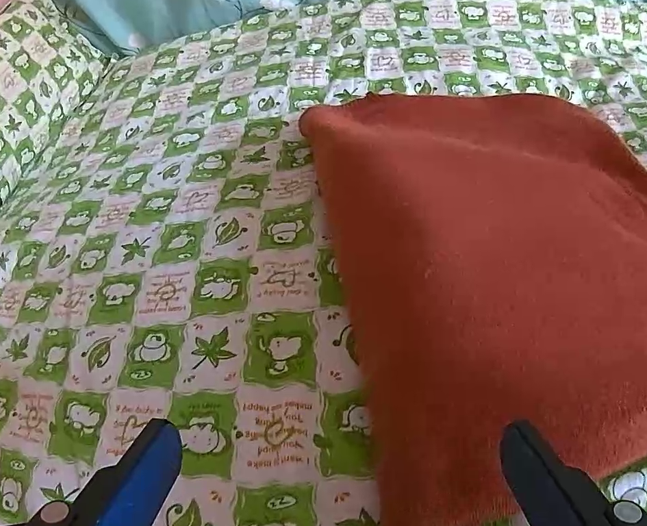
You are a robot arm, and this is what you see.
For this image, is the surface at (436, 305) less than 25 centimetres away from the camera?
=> Yes
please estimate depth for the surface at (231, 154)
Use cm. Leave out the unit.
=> 36.5
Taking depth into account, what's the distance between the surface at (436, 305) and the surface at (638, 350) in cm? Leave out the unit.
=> 9.7
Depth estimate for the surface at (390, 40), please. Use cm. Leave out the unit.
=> 43.7
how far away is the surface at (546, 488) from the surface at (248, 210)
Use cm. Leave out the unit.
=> 26.4
